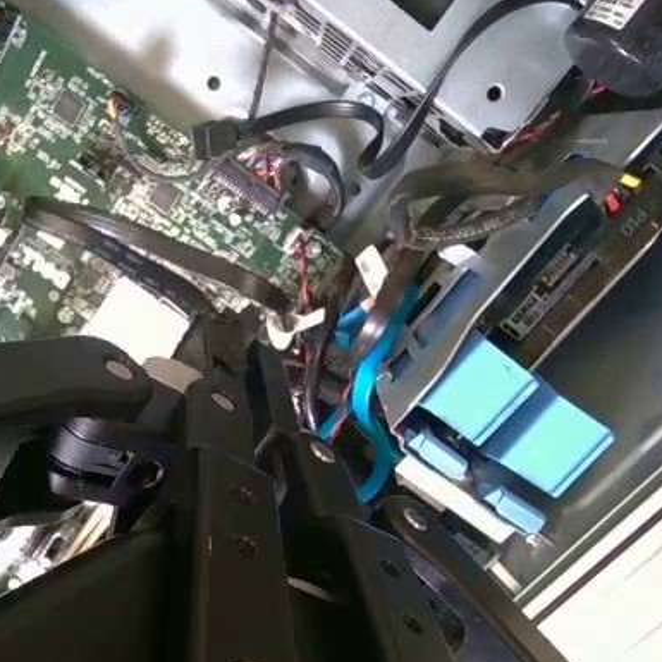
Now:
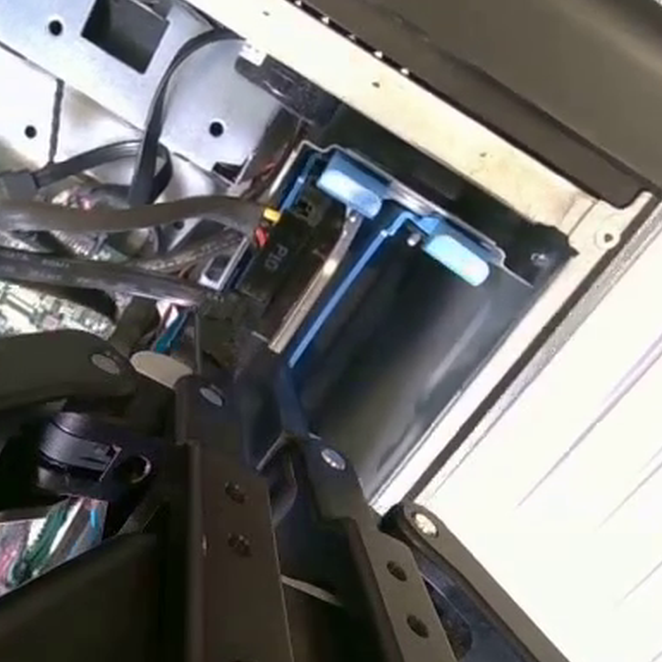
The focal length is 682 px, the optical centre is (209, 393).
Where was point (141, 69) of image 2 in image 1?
[429, 26]
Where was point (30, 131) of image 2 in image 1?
[213, 82]
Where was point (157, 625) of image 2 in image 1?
on the gripper
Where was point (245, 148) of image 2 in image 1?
[518, 116]
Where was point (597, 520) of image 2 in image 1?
out of view
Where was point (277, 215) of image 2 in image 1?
[638, 182]
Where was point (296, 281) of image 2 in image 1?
[623, 249]
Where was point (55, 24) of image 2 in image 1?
out of view
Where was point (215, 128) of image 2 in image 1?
[493, 92]
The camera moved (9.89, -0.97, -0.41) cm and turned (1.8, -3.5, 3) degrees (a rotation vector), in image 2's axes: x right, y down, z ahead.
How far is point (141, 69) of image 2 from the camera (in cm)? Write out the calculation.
In image 1: (429, 26)
Lens distortion: small
With the camera's turn undone = (429, 26) rotated by (-1.8, 3.5, -3) degrees = (453, 34)
Parallax in x = 453 - 141 = 312 px
Pixels from centre = 453 - 209 = 244 px
Depth = (focal length * move right - pixels from centre * move ahead) / parallax = (682 * 9.89 - 244 * (-0.41)) / 312 = (6744.98 - (-100.04)) / 312 = 6845.02 / 312 = 21.9 cm
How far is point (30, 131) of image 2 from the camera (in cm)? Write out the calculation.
In image 1: (213, 82)
Lens distortion: small
With the camera's turn undone = (213, 82) rotated by (-1.8, 3.5, -3) degrees = (239, 106)
Parallax in x = 239 - 30 = 209 px
Pixels from centre = 239 - 209 = 30 px
Depth = (focal length * move right - pixels from centre * move ahead) / parallax = (682 * 9.89 - 30 * (-0.41)) / 209 = (6744.98 - (-12.3)) / 209 = 6757.28 / 209 = 32.3 cm
